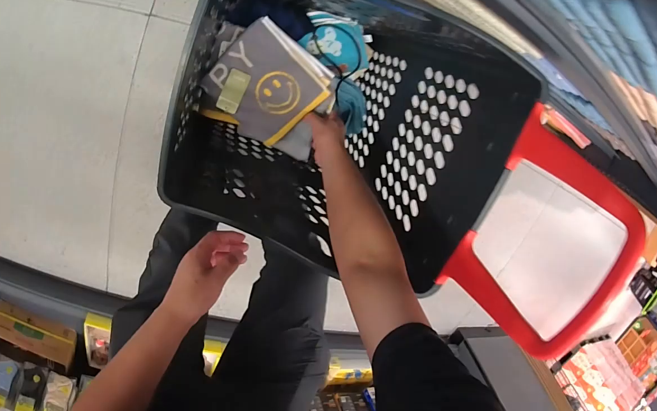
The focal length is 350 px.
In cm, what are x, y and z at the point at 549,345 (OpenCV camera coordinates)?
(27.8, 17.4, 33.7)

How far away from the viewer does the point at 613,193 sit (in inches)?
11.17

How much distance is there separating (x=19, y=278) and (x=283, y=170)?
1426 millimetres

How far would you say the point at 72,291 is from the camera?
1.22m

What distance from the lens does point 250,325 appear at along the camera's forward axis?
22.96 inches

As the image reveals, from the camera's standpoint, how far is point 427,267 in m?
0.54

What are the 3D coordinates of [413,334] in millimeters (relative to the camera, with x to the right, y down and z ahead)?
(87, 128, 321)

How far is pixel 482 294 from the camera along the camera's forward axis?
0.45m

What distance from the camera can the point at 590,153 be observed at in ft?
3.38

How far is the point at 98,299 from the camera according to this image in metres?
1.28

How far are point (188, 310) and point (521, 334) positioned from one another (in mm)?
410

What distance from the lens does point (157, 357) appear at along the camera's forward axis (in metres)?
0.33

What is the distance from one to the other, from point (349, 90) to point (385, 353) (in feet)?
1.96

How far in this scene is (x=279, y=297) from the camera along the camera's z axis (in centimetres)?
59.8

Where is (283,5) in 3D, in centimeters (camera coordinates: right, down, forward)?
(-8.6, -42.1, 63.6)
